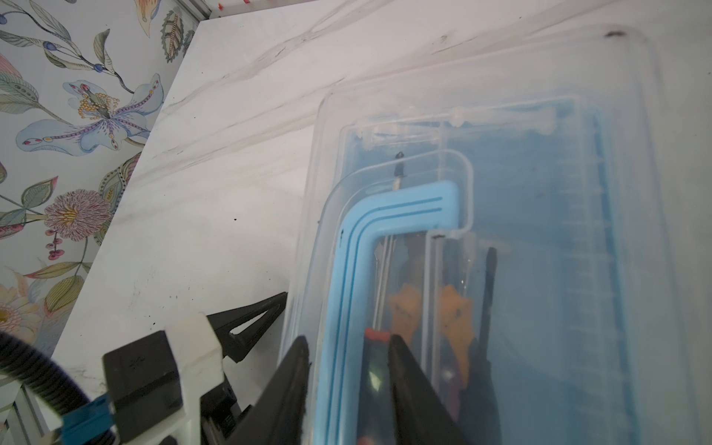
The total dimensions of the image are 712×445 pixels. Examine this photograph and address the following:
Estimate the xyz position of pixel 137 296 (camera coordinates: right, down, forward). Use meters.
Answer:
(-0.312, 0.121, 0.372)

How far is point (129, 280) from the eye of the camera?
389 mm

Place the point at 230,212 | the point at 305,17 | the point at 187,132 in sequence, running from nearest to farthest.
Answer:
the point at 230,212
the point at 305,17
the point at 187,132

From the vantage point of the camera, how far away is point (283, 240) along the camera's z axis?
0.285m

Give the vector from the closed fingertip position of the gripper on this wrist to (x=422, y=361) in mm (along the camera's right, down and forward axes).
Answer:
(48, 37, 58)

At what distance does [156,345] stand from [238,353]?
129 mm

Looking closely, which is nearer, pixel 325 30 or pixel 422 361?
pixel 422 361

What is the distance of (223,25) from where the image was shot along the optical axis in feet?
1.543

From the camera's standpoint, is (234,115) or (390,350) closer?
(390,350)

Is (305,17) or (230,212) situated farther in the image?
(305,17)

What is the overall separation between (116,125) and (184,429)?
0.566 meters

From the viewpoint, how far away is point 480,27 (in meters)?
0.251

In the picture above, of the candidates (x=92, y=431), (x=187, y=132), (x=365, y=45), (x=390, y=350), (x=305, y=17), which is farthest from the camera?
(x=187, y=132)

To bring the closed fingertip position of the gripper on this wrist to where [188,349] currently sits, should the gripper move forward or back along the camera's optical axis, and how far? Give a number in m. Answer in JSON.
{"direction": "forward", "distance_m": 0.033}

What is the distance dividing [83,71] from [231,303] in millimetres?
479

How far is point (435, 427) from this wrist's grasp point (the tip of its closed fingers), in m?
0.043

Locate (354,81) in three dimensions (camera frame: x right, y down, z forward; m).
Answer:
(0.010, -0.145, 0.300)

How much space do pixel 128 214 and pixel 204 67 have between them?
0.284 m

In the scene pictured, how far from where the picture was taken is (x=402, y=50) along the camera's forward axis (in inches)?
11.14

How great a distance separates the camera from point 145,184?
441 mm

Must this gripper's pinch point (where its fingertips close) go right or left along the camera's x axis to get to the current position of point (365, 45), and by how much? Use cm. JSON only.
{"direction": "right", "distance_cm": 2.5}

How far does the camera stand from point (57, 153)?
42.8 cm

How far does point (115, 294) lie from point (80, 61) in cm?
37.7

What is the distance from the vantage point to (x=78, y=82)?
1.408 ft

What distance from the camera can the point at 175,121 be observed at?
0.453m

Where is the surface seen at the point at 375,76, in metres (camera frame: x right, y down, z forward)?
(0.034, -0.145, 0.288)

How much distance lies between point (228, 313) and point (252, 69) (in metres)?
0.345
